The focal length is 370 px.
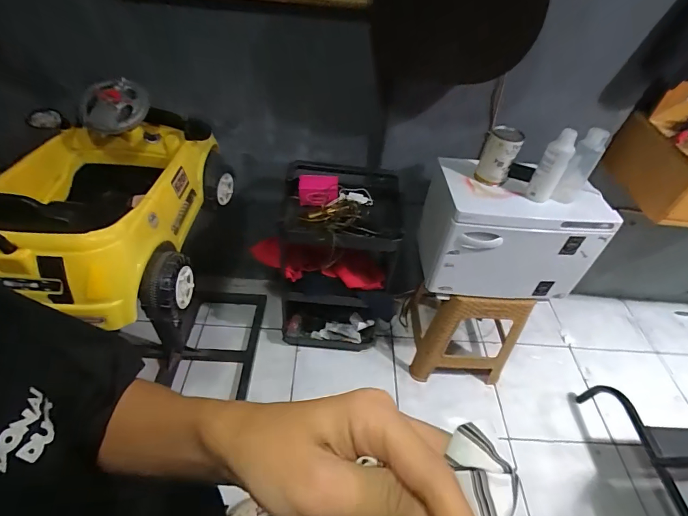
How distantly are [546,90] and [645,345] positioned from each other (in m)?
1.300

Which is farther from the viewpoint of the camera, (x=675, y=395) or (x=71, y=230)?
(x=675, y=395)

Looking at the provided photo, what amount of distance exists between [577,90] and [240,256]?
4.491 ft

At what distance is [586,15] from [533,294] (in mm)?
797

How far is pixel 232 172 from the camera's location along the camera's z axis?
1.133 m

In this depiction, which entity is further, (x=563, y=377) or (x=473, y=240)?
(x=563, y=377)

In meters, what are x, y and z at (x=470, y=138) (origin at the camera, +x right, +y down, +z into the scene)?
(0.394, -0.374, 1.151)

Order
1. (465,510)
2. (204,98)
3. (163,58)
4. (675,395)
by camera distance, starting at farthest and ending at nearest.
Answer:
1. (675,395)
2. (204,98)
3. (163,58)
4. (465,510)

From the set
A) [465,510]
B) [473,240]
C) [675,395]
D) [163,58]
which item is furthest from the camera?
[675,395]

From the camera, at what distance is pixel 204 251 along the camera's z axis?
5.242ft

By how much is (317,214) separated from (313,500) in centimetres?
102.2

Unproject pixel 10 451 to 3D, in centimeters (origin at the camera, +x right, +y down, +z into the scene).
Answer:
(-19.8, 11.5, 21.9)

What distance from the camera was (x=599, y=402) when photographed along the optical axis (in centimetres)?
141.8

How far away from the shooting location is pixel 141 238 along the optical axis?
0.744 meters

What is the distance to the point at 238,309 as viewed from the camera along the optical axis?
1606 mm

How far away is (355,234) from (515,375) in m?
0.978

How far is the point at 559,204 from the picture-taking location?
100.2cm

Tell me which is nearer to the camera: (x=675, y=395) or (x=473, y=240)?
(x=473, y=240)

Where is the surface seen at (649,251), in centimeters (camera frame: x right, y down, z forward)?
(135.2, -2.7, 162.9)

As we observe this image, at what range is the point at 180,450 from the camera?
222mm

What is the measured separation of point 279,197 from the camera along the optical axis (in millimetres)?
1378

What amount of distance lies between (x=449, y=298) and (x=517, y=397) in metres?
0.625

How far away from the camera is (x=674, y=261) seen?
166.6 cm
